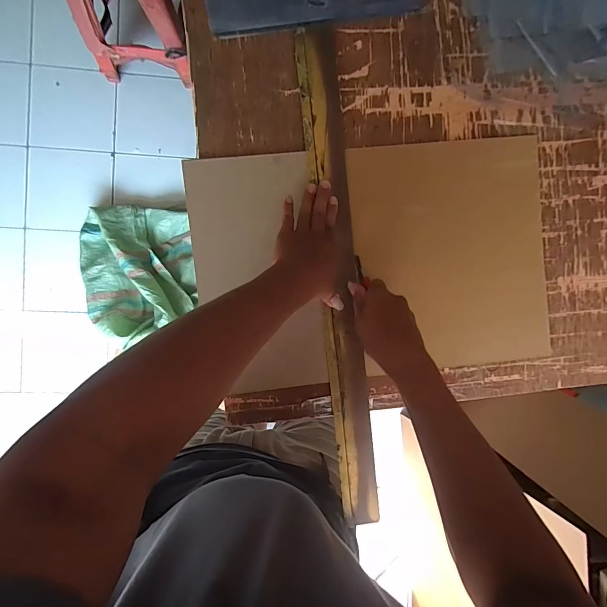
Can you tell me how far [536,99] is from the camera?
562 millimetres

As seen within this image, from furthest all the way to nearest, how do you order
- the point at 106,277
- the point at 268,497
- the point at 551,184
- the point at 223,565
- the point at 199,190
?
the point at 106,277 → the point at 551,184 → the point at 199,190 → the point at 268,497 → the point at 223,565

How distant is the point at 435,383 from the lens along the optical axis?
411 mm

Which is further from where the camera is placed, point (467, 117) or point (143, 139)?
point (143, 139)

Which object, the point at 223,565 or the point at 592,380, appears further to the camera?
the point at 592,380

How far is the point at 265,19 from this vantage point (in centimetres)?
51.7

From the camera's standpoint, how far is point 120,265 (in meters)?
1.29

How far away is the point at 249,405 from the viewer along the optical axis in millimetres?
545

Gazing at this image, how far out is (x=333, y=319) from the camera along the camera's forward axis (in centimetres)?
54.3

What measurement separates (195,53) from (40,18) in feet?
4.46

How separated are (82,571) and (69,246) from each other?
1621 mm

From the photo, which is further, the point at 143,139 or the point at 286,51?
the point at 143,139

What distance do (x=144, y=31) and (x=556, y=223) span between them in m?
1.72

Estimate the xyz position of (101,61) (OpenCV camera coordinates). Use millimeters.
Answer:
(-709, -848, 1269)

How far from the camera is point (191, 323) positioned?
287 millimetres

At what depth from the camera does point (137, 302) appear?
137.7cm

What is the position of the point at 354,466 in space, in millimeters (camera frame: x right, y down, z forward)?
(78, 249, 556)

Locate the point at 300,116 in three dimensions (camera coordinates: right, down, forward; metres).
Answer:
(-0.004, -0.271, 0.525)

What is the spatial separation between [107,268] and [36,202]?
0.42 m

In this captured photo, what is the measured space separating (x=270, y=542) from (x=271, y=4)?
2.149 ft

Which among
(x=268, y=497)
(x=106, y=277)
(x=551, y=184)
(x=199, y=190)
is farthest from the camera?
(x=106, y=277)

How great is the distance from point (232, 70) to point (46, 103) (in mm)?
1315

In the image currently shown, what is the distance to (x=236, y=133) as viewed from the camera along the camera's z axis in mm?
525
